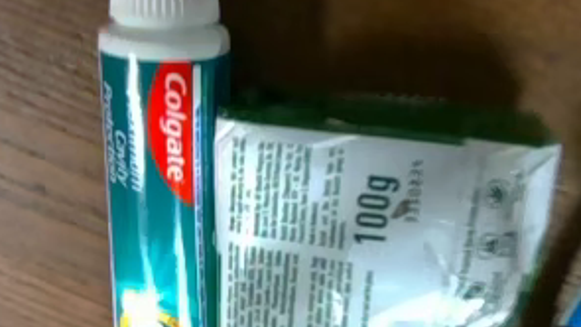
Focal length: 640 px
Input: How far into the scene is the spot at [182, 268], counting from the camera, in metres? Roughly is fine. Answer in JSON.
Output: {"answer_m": 0.12}
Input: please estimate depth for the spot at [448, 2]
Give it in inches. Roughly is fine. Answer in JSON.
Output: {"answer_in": 5}
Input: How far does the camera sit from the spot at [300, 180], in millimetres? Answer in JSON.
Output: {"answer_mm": 99}
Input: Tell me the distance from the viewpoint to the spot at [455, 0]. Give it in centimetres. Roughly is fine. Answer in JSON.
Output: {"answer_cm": 12}
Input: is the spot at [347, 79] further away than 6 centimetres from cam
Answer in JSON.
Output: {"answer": true}
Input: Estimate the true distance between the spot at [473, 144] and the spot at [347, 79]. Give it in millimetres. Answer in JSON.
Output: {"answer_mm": 35}
